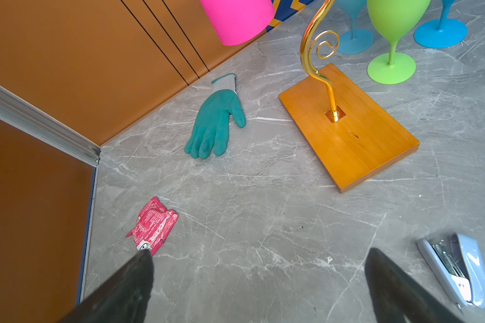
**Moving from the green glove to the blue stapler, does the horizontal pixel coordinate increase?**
Yes.

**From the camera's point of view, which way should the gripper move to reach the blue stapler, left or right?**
Right.

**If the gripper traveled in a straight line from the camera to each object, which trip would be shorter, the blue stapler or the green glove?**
The blue stapler.

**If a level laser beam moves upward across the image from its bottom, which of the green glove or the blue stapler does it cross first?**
The blue stapler.

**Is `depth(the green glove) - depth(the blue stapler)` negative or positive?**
Positive.

